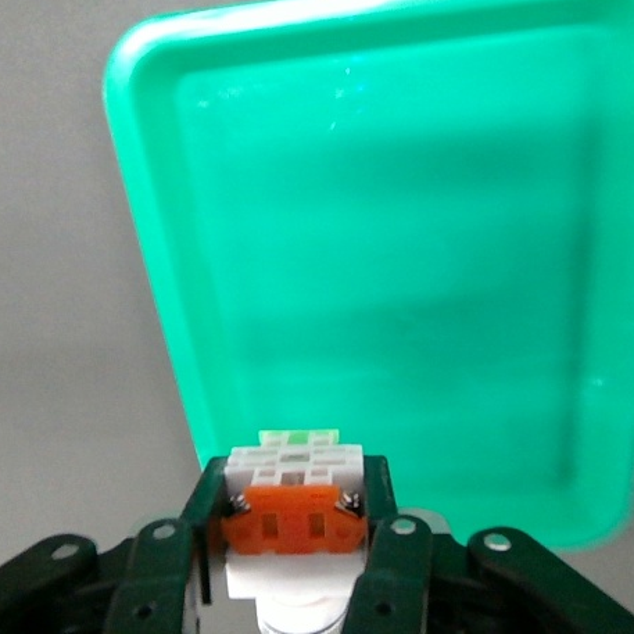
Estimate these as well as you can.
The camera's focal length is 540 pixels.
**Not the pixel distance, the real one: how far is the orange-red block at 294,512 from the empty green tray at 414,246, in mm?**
Roughly 198 millimeters.

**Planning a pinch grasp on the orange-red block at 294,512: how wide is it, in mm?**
Approximately 17 millimeters.

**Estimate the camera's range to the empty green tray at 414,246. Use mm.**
Roughly 297 millimeters from the viewpoint.

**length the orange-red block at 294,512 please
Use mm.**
I make the orange-red block at 294,512 about 35 millimeters.

